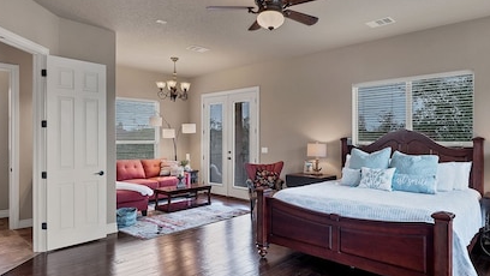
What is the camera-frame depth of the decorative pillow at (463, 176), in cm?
407.4
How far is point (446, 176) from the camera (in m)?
4.02
